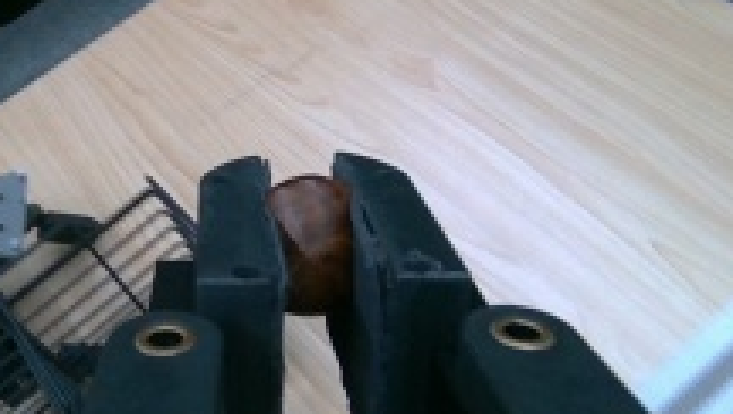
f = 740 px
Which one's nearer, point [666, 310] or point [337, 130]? Closer: point [666, 310]
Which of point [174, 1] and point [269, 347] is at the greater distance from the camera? I think point [174, 1].
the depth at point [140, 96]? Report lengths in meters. Depth: 0.556 metres.
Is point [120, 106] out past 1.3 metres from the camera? no
